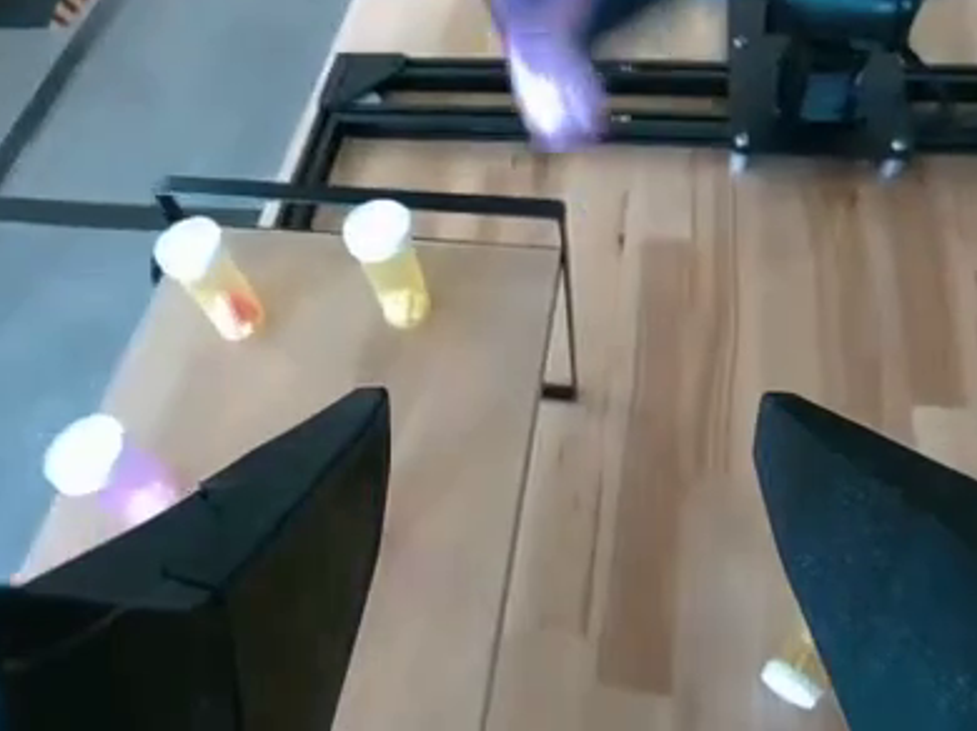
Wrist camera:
With y measured upward from the image's bottom edge, is the y of the yellow bottle located at (x=379, y=246) less than the y of the white cap located at (x=86, y=449)?
=> No.
One person says the yellow bottle located at (x=379, y=246) is left of the white cap located at (x=86, y=449) in the camera view; another says right. Which word did the correct person use: right or left?
=> Right.
Compared with the white cap located at (x=86, y=449), does the yellow bottle located at (x=379, y=246) have more room between it and the photo's bottom edge?
=> Yes.
Assuming grippers parked at each side edge of the image and the closer one picks things up, will the right gripper pick up the white cap located at (x=86, y=449)?
=> No.
